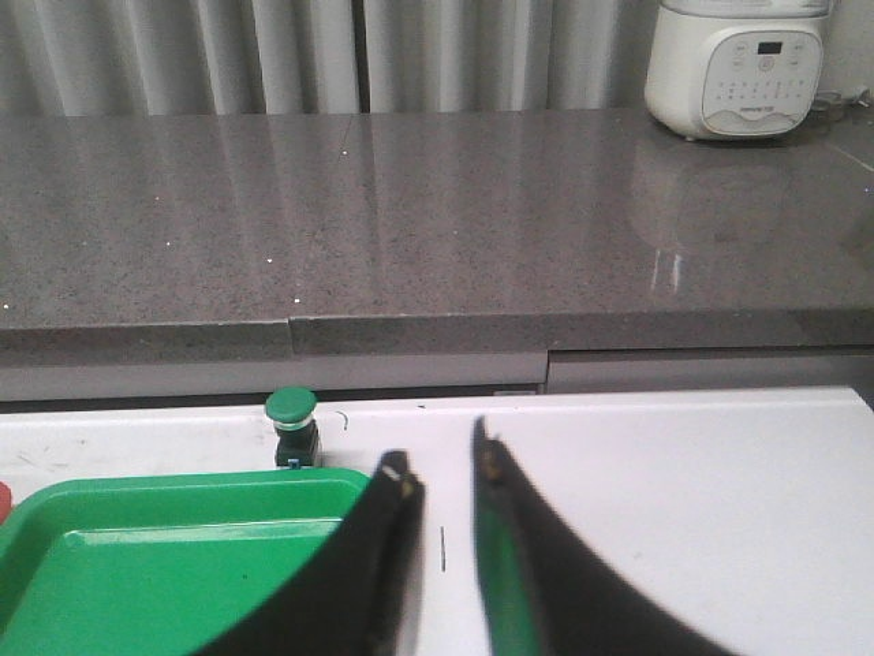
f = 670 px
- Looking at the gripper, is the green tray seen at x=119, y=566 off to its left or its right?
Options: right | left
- left
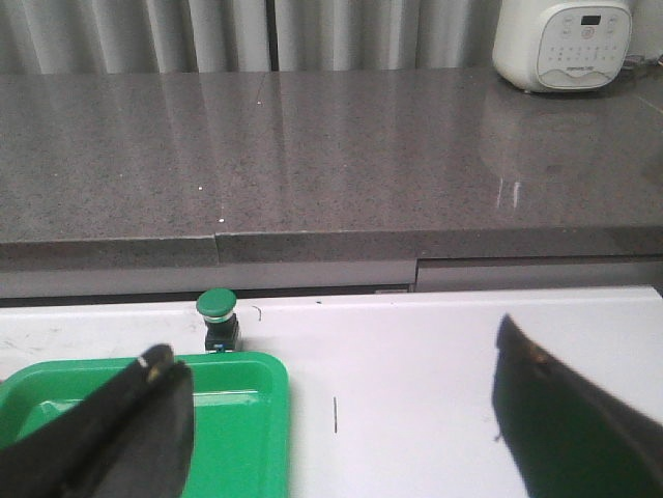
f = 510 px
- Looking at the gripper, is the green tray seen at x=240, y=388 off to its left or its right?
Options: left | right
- left
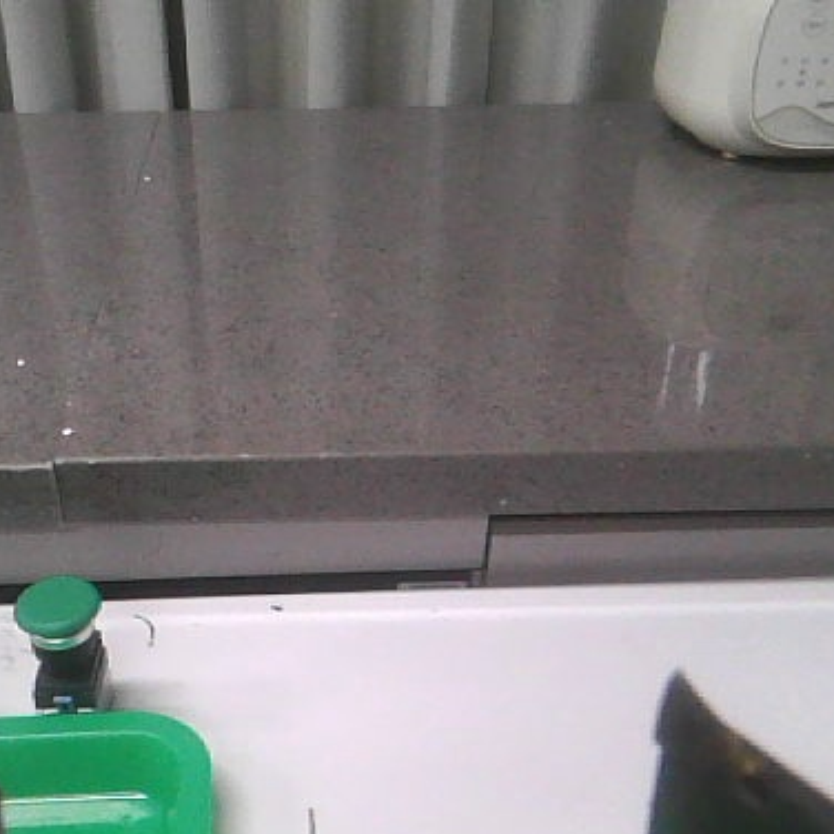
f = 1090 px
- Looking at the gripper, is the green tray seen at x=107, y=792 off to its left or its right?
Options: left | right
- left
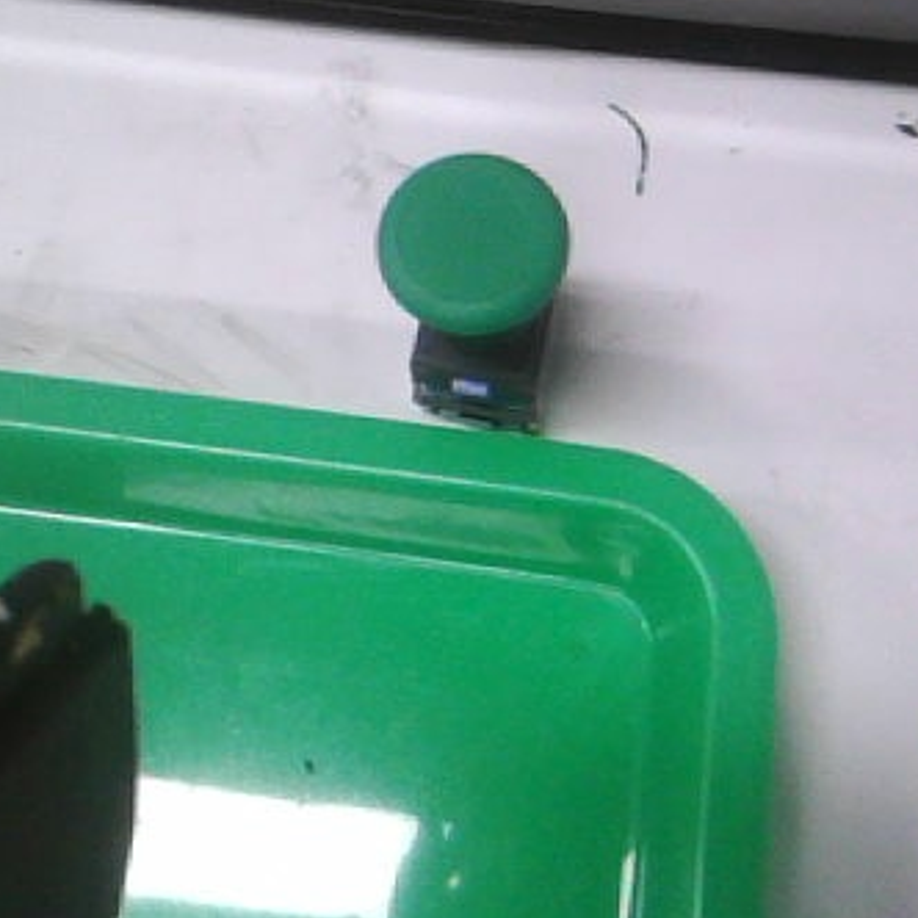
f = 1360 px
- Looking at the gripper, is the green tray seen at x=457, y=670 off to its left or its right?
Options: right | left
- left
